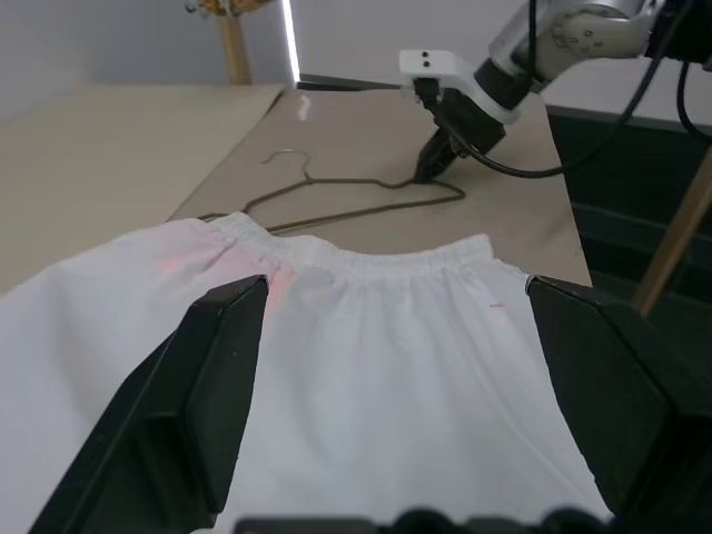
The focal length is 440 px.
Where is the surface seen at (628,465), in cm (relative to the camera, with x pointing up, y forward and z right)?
(-3.1, 6.9, 4.3)

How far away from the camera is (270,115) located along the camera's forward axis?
2.149ft

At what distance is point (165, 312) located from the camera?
0.31 metres

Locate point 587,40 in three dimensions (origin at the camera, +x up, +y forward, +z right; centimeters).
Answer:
(17.2, 32.7, 17.7)

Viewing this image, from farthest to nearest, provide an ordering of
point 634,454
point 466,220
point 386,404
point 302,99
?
point 302,99
point 466,220
point 386,404
point 634,454

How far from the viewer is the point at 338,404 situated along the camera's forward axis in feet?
0.84

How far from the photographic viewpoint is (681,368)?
0.06 meters

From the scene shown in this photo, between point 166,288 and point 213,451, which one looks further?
point 166,288

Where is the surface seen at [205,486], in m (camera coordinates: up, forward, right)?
(-0.034, 0.068, -0.023)

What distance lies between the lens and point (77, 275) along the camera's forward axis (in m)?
0.34

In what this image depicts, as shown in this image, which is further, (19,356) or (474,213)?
(474,213)

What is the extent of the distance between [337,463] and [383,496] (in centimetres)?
2.9

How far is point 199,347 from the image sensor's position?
0.227ft

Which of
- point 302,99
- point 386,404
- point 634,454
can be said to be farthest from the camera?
point 302,99

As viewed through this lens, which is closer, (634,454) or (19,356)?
(634,454)

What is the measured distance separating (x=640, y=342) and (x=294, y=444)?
0.666 ft

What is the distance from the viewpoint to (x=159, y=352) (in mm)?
72

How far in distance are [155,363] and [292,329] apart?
228 millimetres

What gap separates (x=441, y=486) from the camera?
0.737 feet

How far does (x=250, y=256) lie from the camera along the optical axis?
349mm

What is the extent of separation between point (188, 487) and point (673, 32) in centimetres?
39.9

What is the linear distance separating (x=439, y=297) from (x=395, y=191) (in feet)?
0.60

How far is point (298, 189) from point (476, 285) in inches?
9.63
